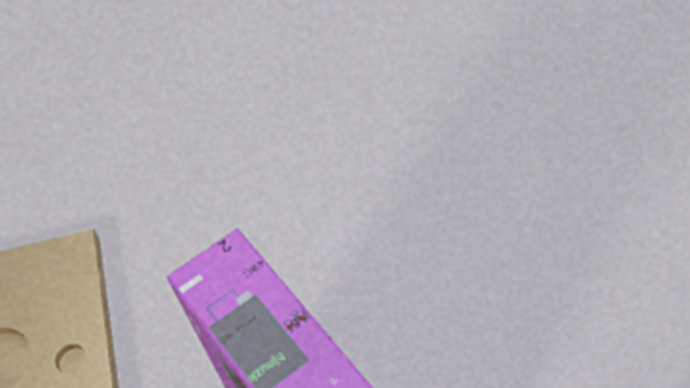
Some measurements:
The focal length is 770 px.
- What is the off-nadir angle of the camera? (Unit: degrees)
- Approx. 32 deg
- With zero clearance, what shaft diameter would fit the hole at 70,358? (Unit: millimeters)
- Approx. 14 mm
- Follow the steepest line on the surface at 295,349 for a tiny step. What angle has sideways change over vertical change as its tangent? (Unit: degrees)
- Approx. 90 deg
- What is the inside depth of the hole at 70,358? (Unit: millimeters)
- Approx. 6 mm
